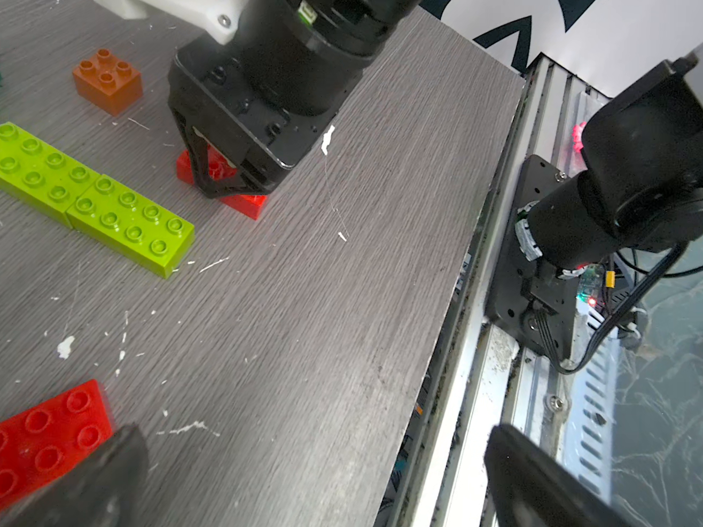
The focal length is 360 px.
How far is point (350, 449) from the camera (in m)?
0.214
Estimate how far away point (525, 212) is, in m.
0.321
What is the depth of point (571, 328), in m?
0.292
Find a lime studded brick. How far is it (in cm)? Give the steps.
Position in the image: (13, 160)
Opposite edges: (15, 196), (45, 143)
Apparent size = √((45 − 15)² + (196 − 143)²) = 61 px
Actual size ≈ 3.4 cm
Depth = focal length × actual size ÷ apparent size = 360 × 3.4 ÷ 61 = 20.1 cm
